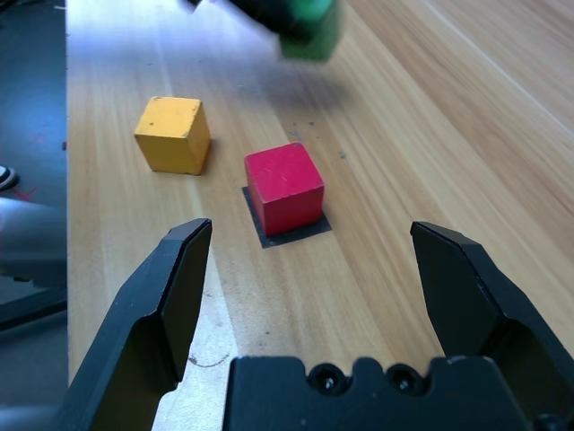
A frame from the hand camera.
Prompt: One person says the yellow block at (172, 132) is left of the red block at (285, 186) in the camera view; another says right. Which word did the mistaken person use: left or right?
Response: Right.

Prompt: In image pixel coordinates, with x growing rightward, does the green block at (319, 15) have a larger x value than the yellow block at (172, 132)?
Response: Yes.

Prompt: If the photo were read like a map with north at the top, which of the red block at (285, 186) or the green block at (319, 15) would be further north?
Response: The green block.

